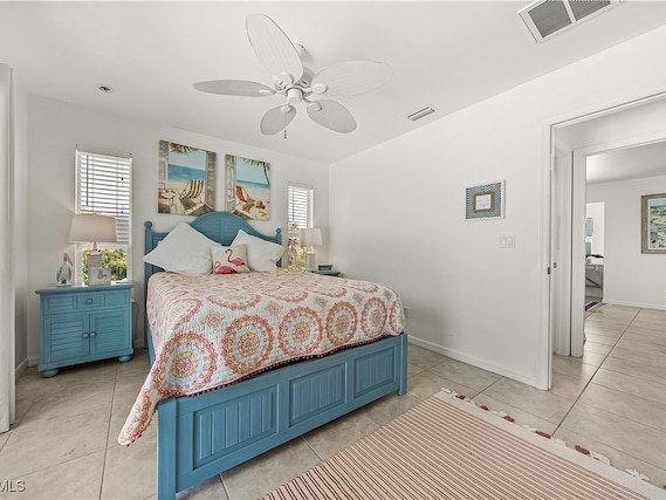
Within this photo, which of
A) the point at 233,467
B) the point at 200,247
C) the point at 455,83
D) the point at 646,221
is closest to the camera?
the point at 233,467

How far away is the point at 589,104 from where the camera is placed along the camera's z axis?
7.14 feet

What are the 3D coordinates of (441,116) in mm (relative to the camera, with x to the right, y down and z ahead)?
(1161, -1445, 3078)

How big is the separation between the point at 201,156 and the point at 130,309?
2005 mm

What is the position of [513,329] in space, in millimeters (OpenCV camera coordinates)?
(1619, 721, 2615)

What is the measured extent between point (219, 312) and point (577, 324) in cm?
370

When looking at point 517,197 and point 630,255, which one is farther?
point 630,255

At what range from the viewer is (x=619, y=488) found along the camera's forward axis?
145 cm

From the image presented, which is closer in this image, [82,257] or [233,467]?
[233,467]

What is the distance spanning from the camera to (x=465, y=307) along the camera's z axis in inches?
116

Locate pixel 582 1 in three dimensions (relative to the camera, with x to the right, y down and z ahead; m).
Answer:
(1.39, -1.39, 1.64)

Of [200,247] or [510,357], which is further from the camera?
[200,247]

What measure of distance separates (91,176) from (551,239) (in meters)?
4.44

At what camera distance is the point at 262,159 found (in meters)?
4.00

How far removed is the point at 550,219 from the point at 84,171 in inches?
175

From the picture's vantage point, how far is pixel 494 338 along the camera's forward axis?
2735 mm

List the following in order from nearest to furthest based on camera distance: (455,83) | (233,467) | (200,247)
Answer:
(233,467) → (455,83) → (200,247)

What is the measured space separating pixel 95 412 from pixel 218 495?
1252 millimetres

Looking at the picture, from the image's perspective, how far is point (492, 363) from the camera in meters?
2.75

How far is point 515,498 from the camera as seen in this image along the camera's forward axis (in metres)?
1.37

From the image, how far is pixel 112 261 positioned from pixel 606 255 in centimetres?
880

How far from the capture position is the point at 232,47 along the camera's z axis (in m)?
1.92

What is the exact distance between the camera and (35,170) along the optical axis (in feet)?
8.33
